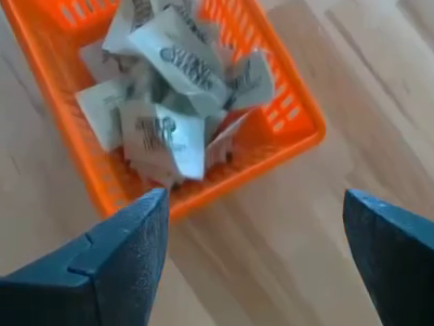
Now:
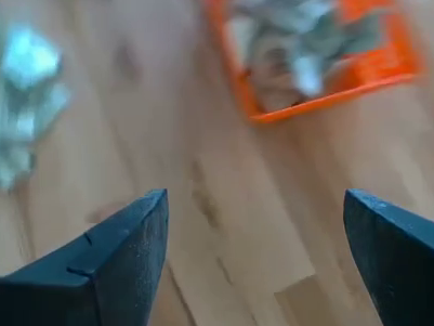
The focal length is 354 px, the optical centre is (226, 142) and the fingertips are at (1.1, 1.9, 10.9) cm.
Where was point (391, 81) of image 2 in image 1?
[301, 145]
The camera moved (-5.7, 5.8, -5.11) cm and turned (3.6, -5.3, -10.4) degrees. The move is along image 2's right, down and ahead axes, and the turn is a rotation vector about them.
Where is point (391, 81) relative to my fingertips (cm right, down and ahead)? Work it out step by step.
In image 1: (301, 145)
Lens distortion: small
Corrected for the turn = (301, 145) rotated by (-3.6, 5.3, 10.4) degrees = (332, 184)
Parallax in y = 184 - 81 = 103 px
Pixels from centre = 184 - 142 = 42 px
Depth = (focal length * move down - pixels from centre * move ahead) / parallax = (354 * 5.8 - 42 * (-5.11)) / 103 = (2053.2 - (-214.62)) / 103 = 2267.82 / 103 = 22.0 cm
Right of the camera = (x - centre x) * depth / focal length = (391 - 226) * 22.0 / 354 = 10.3 cm
Down from the camera = (y - centre y) * depth / focal length = (81 - 142) * 22.0 / 354 = -3.8 cm
Offset = (right, down, depth) - fingertips = (10.3, -3.8, 22.0) - (1.1, 1.9, 10.9) = (9.2, -5.7, 11.1) cm
Between the fingers? no
